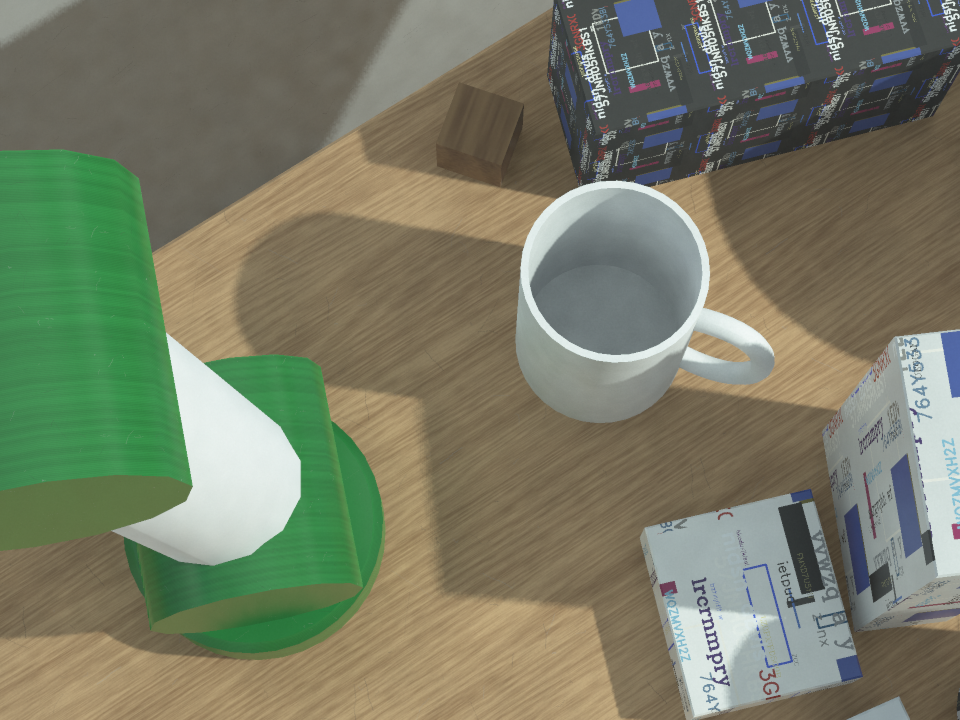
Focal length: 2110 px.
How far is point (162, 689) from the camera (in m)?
0.916
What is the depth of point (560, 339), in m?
0.837
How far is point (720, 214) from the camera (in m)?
0.968
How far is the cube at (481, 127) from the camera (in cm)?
99.4
